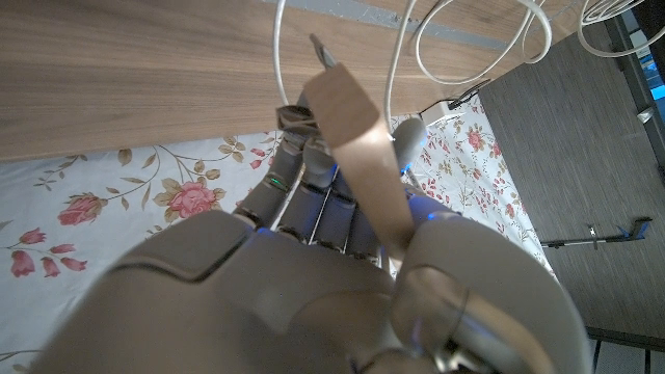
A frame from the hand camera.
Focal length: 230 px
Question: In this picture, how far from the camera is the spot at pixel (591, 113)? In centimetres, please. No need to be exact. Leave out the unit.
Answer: 136

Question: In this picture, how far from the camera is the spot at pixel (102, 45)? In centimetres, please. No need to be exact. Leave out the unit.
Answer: 18

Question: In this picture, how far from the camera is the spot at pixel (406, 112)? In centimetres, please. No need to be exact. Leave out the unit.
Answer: 68

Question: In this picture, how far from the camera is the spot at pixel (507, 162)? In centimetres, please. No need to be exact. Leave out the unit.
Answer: 174

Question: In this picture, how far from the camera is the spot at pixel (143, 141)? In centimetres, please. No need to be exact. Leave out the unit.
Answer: 33

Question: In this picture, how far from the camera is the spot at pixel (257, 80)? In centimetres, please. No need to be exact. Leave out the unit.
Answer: 29

